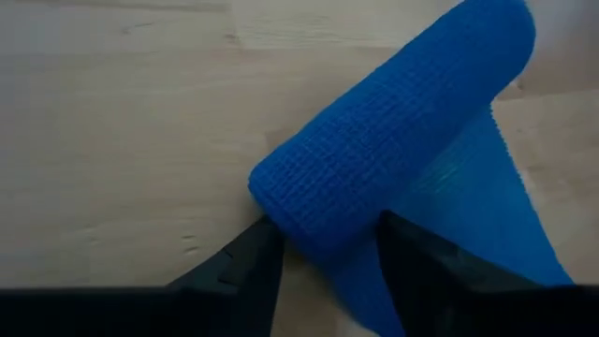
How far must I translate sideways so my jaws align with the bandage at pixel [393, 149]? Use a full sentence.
To be in line with the bandage at pixel [393, 149], the fingertips should slide 0.7 inches right.
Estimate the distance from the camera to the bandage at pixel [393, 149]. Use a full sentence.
The camera is separated from the bandage at pixel [393, 149] by 3.8 inches.
